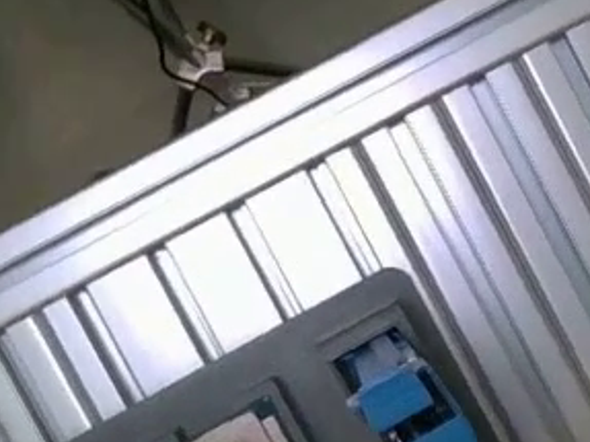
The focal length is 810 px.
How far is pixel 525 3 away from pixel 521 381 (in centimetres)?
16.6

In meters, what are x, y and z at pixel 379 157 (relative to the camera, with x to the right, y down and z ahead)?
(0.037, -0.028, 0.354)

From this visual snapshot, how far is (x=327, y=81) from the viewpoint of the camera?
355 mm

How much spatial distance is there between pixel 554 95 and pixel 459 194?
0.197 feet

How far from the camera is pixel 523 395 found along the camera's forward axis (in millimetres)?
343

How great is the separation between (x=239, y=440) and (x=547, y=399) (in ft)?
0.442

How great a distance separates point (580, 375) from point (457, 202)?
0.094 m

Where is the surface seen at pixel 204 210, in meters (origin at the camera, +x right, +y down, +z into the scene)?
(-0.038, -0.004, 0.358)

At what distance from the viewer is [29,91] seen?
1232mm

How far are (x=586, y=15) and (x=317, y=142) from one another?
0.131 metres

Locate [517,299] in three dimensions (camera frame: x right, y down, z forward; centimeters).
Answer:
(9.7, 3.4, 34.5)

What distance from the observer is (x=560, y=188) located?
1.135 feet

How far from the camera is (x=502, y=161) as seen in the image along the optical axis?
0.349 m

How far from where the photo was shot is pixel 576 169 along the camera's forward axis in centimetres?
34.8

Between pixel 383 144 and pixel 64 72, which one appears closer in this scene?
pixel 383 144

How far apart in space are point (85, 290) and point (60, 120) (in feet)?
3.004

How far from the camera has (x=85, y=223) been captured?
0.363 m

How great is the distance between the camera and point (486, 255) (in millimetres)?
348

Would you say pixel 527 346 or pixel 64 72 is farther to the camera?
pixel 64 72

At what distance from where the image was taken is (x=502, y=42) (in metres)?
0.350
